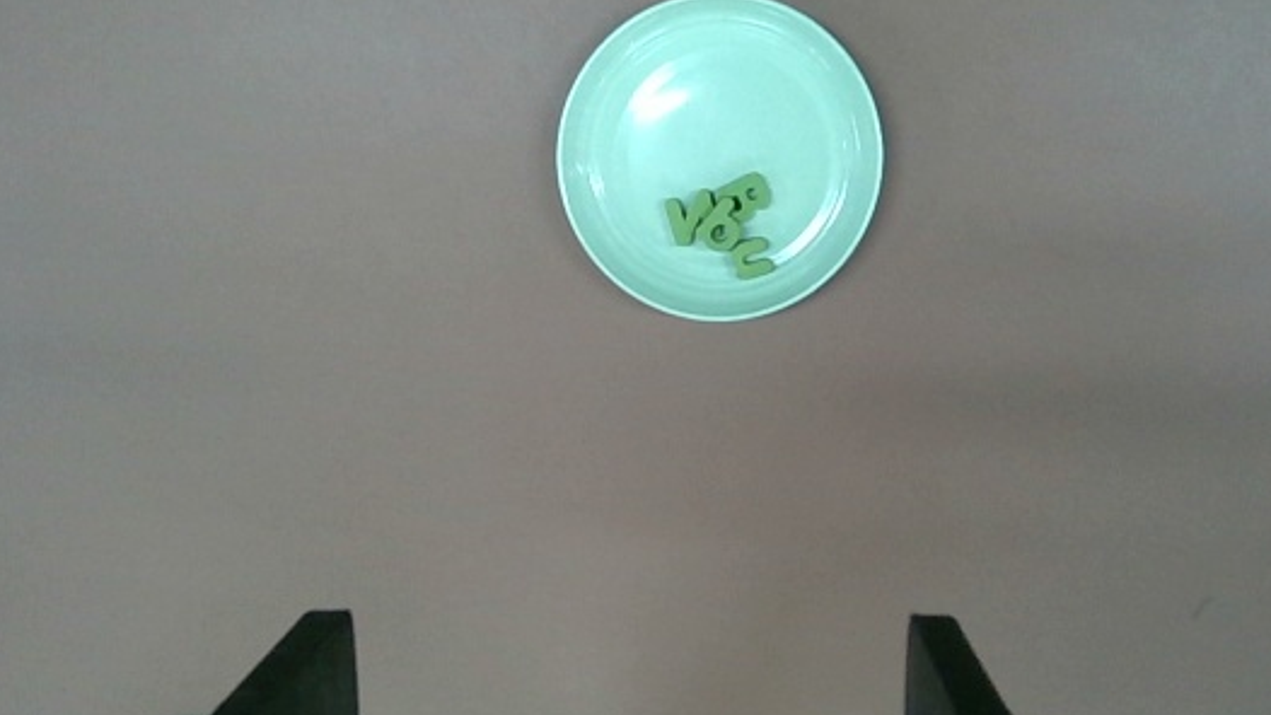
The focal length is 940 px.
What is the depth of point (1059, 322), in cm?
60.3
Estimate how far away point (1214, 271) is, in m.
0.589
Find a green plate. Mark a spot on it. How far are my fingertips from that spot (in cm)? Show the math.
Where the fingertips would meet: pixel (630, 668), depth ≈ 16.4 cm
Green plate: pixel (711, 88), depth ≈ 58.6 cm
Ahead = object depth − fingertip depth = 58.6 − 16.4 = 42.2 cm
Right of the fingertips ≈ 2.4 cm
Down from the fingertips ≈ -20.4 cm
Total distance = √(ahead² + right² + down²) = √(42.2² + 2.4² + (-20.4)²) = 46.9 cm
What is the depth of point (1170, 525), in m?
0.625
